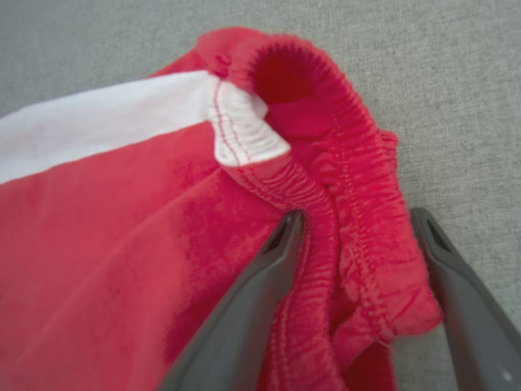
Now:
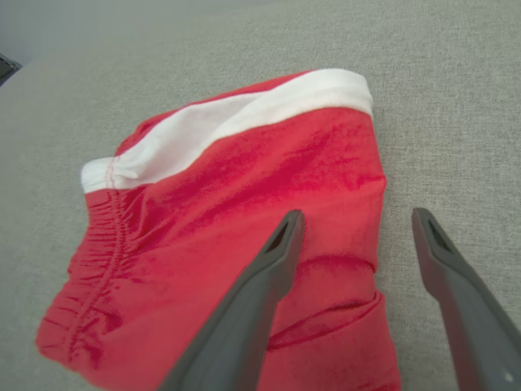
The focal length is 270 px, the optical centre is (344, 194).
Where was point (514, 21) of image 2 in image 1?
out of view
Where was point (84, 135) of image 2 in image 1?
out of view
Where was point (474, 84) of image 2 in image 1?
out of view
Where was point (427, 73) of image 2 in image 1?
out of view
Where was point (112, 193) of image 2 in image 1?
out of view
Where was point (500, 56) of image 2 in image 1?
out of view
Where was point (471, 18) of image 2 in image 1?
out of view
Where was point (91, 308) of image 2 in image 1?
out of view
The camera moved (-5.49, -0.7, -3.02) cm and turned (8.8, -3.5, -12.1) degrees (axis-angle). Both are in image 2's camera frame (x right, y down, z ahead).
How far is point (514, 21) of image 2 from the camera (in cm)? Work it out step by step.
Same point in image 1: out of view, so can't triangulate
Depth by eye: about 18.5 cm
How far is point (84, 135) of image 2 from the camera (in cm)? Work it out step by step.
Same point in image 1: out of view, so can't triangulate
Depth by eye: about 23.0 cm
